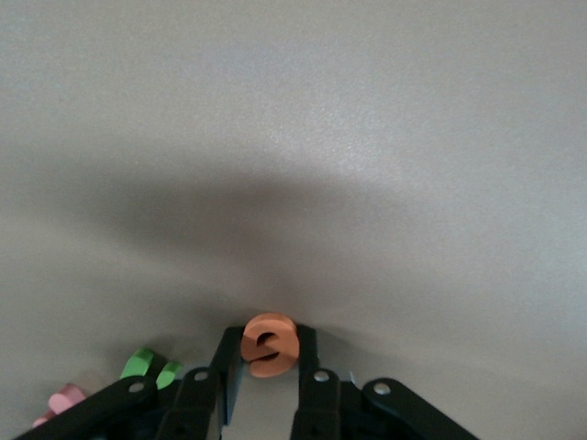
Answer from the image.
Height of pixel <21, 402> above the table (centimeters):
0
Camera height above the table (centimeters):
15
